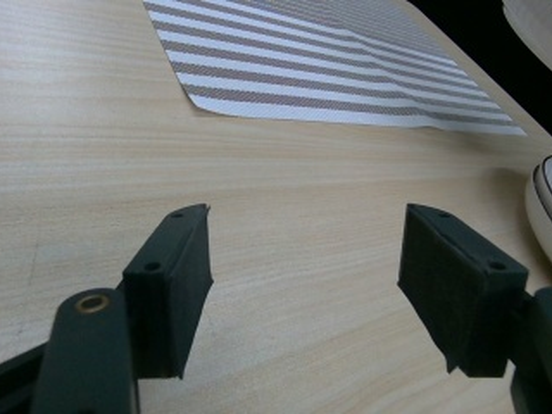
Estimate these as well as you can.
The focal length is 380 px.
**For this image, determine the depth of the spot at pixel (261,140). (in cm)**
22.2

**In this picture, how far from the camera is the spot at pixel (485,387)? (in cm)**
18.0

**What's the additional depth of the spot at pixel (480,138) compared with the spot at pixel (330,321)? (in cm)**
22.1

**Which sits closer to the camera, the spot at pixel (256,62) or the spot at pixel (309,345), in this frame?**
spot at pixel (309,345)

**how far away is the spot at pixel (539,242) from the camera in this shot
(in cm)**
27.7

**Give an estimate of the distance between the spot at pixel (480,138) and the spot at pixel (309,345). (in cm)**
33.1

**How far is the spot at pixel (261,140) away from the spot at pixel (256,62)? (in cm)**
8.6

